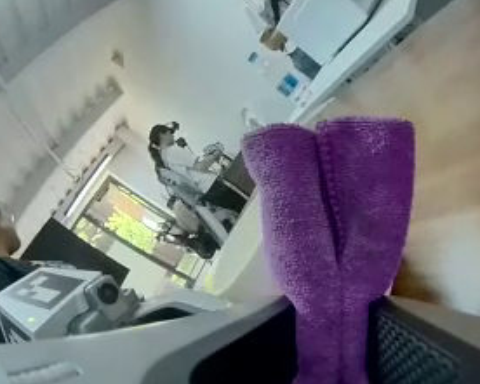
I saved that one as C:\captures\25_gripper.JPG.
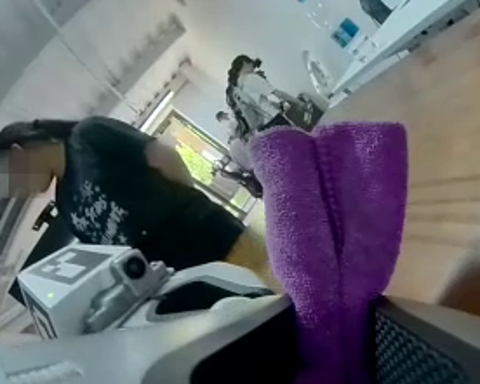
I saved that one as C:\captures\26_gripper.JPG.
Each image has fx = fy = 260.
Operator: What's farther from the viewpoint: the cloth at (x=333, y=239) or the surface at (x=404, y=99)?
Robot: The surface at (x=404, y=99).
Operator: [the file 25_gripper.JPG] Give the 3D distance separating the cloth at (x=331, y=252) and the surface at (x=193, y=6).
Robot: 2.71 metres.
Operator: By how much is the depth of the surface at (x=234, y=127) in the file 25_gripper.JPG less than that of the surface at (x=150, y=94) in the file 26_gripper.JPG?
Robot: 1.44 metres.
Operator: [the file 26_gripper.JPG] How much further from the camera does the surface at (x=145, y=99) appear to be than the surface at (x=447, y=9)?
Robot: 4.42 metres.
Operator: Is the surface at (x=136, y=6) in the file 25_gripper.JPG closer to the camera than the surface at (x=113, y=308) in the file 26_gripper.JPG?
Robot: No.
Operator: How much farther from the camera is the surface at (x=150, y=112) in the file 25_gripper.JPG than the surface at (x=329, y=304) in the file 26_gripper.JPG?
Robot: 4.10 metres.
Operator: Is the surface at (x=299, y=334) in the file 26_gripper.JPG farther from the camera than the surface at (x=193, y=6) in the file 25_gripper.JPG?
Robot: No.
